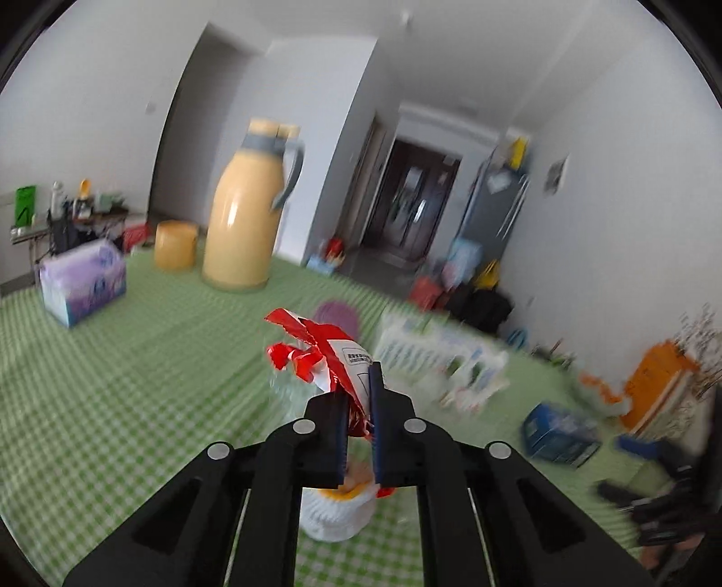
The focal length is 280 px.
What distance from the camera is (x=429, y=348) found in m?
0.361

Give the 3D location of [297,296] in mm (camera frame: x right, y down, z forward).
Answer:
(-117, -11, 526)

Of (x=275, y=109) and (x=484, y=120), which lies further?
(x=484, y=120)

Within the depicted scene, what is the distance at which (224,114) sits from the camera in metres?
2.580

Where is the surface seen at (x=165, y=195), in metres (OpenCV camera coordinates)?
(-2.776, -1.545, 3.095)

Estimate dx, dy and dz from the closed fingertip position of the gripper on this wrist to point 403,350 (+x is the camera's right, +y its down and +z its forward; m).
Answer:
(0.060, 0.029, 0.232)

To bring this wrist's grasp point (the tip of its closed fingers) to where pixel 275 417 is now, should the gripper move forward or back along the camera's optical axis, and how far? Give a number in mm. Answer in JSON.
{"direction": "forward", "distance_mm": 125}

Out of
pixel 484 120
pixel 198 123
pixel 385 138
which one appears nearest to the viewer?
pixel 198 123

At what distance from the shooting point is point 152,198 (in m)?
3.160

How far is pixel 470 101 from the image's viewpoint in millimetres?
2761

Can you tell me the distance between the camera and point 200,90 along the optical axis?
2.490 metres

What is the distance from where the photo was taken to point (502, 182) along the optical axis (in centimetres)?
255.2

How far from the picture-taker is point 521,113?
224.8 centimetres

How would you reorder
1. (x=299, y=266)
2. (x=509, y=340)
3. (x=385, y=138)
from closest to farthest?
(x=299, y=266), (x=509, y=340), (x=385, y=138)

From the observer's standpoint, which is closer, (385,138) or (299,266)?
(299,266)

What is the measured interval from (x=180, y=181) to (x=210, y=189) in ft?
2.113

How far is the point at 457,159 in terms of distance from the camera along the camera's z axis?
13.561 feet

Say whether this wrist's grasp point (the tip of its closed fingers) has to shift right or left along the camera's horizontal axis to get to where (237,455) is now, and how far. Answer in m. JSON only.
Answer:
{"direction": "left", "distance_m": 0.036}

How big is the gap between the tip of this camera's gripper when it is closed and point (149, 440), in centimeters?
20.4

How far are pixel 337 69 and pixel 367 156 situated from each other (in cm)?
160.3

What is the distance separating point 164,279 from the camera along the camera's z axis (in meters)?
0.418

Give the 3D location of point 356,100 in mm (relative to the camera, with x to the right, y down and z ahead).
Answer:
(-13, -2100, 2328)

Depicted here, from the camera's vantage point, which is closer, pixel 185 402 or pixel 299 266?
pixel 185 402

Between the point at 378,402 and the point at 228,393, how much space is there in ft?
0.750

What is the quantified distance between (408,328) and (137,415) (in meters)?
0.347

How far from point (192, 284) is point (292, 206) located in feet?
8.335

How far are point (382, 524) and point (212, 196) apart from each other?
3.646 m
